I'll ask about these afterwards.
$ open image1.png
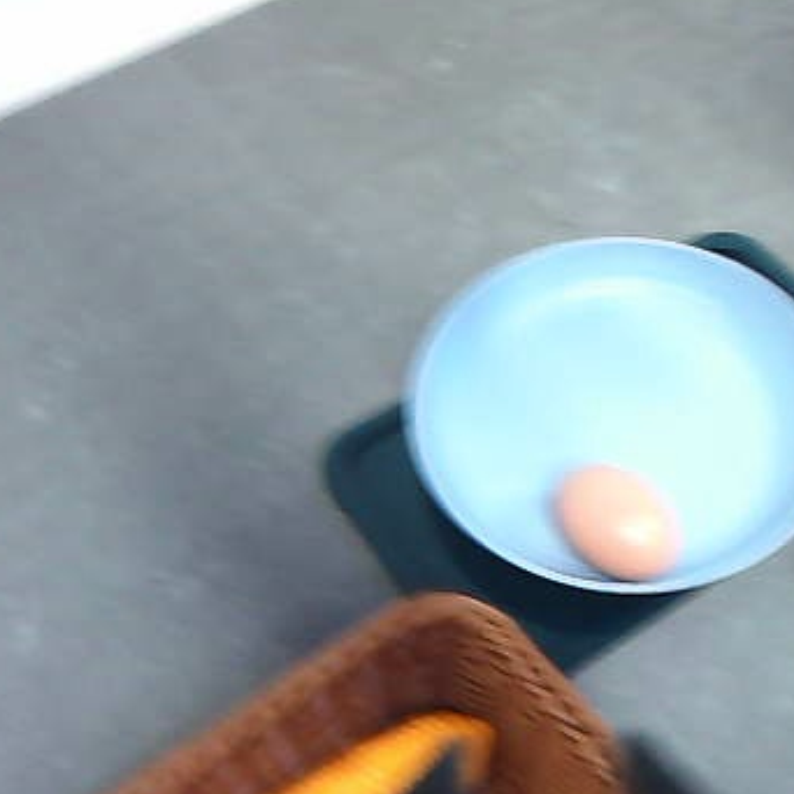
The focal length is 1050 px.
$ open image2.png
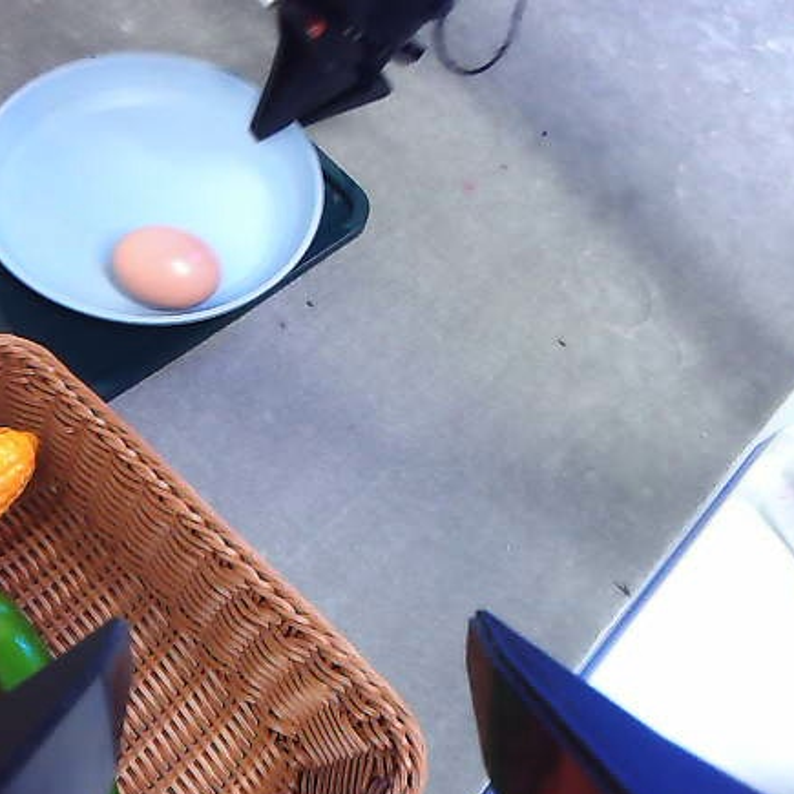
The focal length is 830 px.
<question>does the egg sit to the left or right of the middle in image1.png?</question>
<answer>right</answer>
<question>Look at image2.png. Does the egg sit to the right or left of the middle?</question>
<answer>left</answer>
